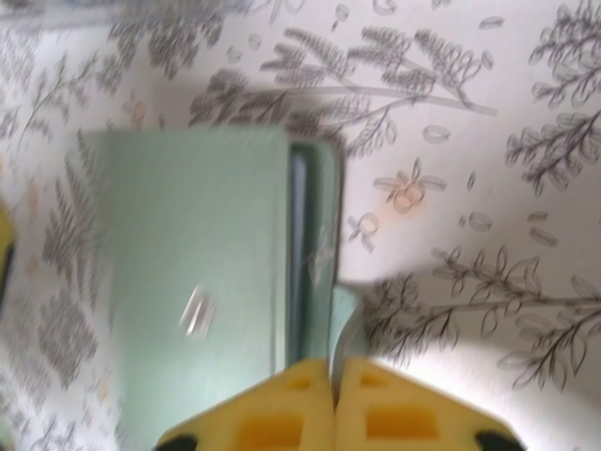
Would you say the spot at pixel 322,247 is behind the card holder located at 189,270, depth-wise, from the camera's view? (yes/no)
No
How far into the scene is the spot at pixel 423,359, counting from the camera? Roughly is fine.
5 inches
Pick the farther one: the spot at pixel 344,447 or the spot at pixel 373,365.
The spot at pixel 373,365
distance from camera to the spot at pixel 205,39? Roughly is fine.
6 inches
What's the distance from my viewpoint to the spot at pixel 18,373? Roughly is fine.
12 inches
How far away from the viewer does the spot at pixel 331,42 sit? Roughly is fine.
5 inches
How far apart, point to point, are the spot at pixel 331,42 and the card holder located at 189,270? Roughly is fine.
4 inches
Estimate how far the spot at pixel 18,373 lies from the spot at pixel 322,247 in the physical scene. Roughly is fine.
11 inches
